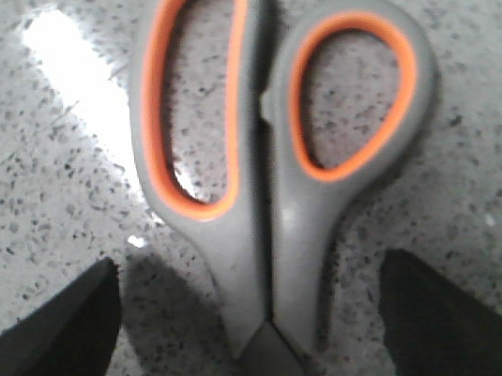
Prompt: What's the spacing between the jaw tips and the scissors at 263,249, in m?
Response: about 0.010 meters

